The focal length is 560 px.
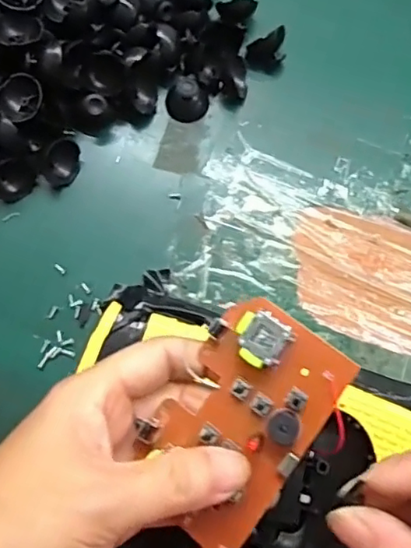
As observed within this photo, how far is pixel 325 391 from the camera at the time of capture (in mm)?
229

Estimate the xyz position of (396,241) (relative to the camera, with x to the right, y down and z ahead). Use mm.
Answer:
(112, -20, 331)

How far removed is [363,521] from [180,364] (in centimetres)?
8.7

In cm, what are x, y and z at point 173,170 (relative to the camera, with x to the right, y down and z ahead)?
(-1.9, -6.3, 33.5)

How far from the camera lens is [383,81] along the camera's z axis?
351mm

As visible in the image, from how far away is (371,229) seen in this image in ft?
1.09

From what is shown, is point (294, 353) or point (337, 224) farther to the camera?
point (337, 224)

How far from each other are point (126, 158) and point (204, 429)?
171mm

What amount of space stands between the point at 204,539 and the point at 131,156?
205 mm

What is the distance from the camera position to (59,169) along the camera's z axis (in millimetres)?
324

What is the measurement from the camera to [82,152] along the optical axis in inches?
13.13

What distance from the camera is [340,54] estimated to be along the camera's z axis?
1.176ft

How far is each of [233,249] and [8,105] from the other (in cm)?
15.3

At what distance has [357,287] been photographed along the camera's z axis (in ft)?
1.07

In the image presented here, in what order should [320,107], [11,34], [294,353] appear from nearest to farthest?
[294,353], [11,34], [320,107]

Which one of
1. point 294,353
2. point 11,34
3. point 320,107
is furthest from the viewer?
point 320,107

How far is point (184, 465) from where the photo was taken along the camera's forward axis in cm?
21.2

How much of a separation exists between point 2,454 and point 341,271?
0.20m

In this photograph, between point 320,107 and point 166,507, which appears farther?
point 320,107

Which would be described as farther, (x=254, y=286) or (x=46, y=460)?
(x=254, y=286)

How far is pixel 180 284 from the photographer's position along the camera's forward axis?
322 millimetres

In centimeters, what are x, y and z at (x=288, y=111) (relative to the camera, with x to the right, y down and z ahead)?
(5.3, -10.3, 34.8)

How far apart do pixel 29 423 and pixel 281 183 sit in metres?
0.20
